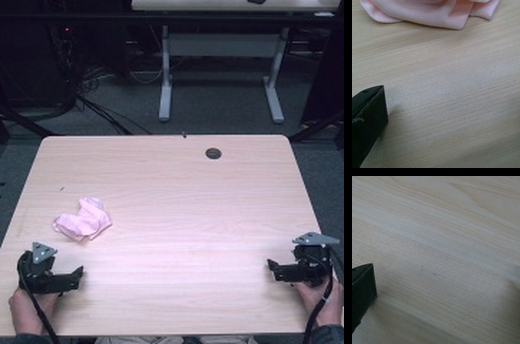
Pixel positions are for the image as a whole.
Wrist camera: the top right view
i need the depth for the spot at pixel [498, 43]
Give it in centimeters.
12.2
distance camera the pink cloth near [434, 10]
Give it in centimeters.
12.5
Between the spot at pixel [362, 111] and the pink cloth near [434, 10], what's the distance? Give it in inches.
3.8
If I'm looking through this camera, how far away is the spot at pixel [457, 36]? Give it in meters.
0.128
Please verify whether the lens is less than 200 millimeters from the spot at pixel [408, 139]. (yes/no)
Yes.
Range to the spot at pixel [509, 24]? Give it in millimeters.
130
